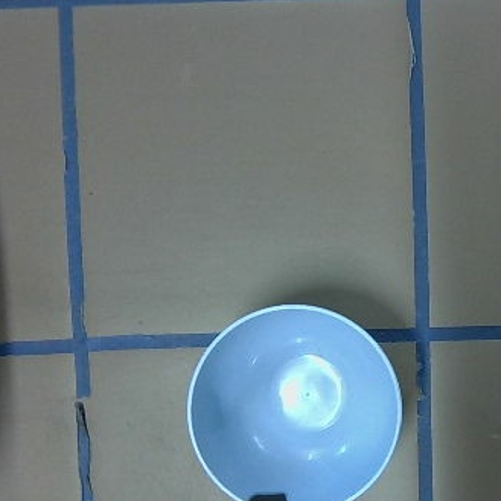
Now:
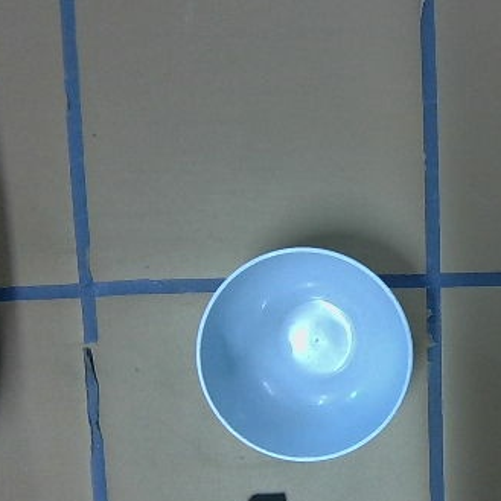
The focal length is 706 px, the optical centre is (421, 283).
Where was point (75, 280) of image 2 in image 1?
[69, 336]
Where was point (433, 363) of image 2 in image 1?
[422, 416]
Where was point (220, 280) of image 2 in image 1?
[212, 336]
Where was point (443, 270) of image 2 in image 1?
[433, 324]
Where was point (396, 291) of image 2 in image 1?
[385, 346]
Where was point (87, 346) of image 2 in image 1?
[79, 401]
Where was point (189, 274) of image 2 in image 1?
[182, 329]
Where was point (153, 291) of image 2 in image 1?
[145, 346]
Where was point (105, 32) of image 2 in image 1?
[104, 95]
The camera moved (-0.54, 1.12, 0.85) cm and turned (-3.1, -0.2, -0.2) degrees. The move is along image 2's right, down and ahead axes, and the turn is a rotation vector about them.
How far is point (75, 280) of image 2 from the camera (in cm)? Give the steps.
Same point in image 1: (69, 336)
Lens distortion: small
Corrected for the turn = (69, 336) rotated by (3.1, 0.2, 0.2) degrees = (73, 296)
Disparity in y = 296 - 280 = 16 px
Pixels from centre = 296 - 283 = 13 px
Depth = (focal length · move down - pixels from centre · move ahead) / disparity = (706 · 1.12 - 13 · 0.85) / 16 = (790.72 - 11.05) / 16 = 779.67 / 16 = 48.7 cm
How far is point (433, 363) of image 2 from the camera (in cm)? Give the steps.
Same point in image 1: (422, 416)
Lens distortion: small
Corrected for the turn = (422, 416) rotated by (3.1, 0.2, 0.2) degrees = (424, 377)
Disparity in y = 377 - 363 = 14 px
Pixels from centre = 377 - 283 = 94 px
Depth = (focal length · move down - pixels from centre · move ahead) / disparity = (706 · 1.12 - 94 · 0.85) / 14 = (790.72 - 79.9) / 14 = 710.82 / 14 = 50.8 cm
